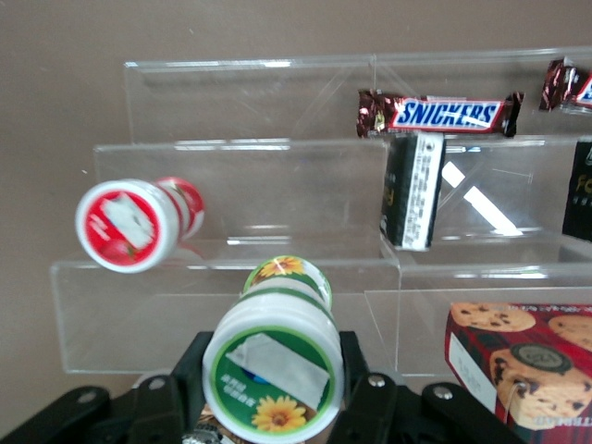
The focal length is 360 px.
Operator: I'd like the distance from the camera to point [180, 240]. Tell me briefly.
Robot: Roughly 0.235 m from the viewpoint.
Operator: What is the distance between the camera and point [554, 101]? Tell me briefly.
Robot: Roughly 0.311 m from the viewpoint.
Operator: camera to point [81, 21] distance pls
Answer in a sentence.
Robot: The camera is 0.350 m from point [81, 21].
Operator: quick check: point [133, 227] or point [305, 335] closer to cam? Tell me briefly.
Robot: point [305, 335]
Operator: Need depth of point [166, 27] from the camera. Answer in a sentence.
Robot: That's 0.349 m.
Operator: what is distance of point [511, 309] to the camera
Answer in a sentence.
Robot: The depth is 0.218 m.
Operator: Straight-line distance, point [180, 240] to point [305, 335]? Tell me briefly.
Robot: About 0.139 m.
Operator: How far does point [511, 309] sit from point [81, 21]? Tell me briefly.
Robot: Around 0.449 m.
